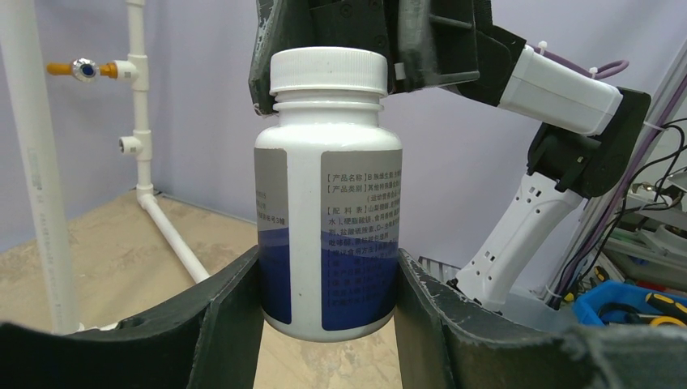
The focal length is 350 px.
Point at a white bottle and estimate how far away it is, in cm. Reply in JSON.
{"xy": [327, 156], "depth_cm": 9.9}
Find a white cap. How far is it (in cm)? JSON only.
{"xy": [306, 68], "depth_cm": 9.8}
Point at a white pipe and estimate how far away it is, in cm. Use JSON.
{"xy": [22, 57], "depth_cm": 29.5}
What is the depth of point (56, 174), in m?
0.347
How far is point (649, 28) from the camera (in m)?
0.578
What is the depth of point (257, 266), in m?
0.121
